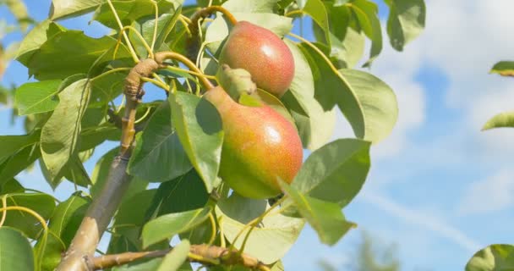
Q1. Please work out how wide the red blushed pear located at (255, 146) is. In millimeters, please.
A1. Approximately 52 mm.

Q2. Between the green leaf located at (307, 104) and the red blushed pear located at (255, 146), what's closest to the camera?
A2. The red blushed pear.

